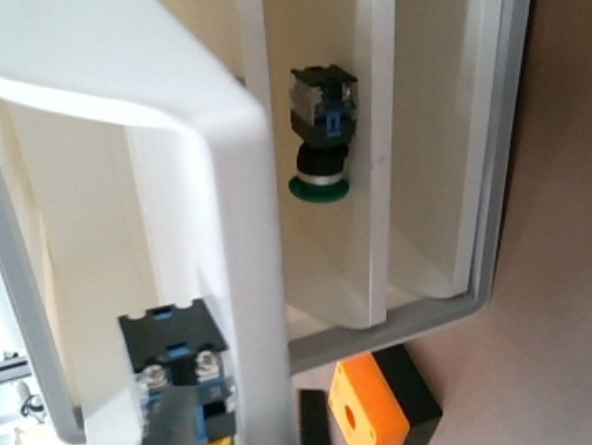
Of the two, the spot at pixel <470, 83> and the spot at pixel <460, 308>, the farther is the spot at pixel <460, 308>.
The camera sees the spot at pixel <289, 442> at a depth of 0.156 m.
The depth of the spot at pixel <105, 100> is 0.123 m.
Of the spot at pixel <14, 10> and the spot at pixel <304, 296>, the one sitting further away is the spot at pixel <304, 296>.
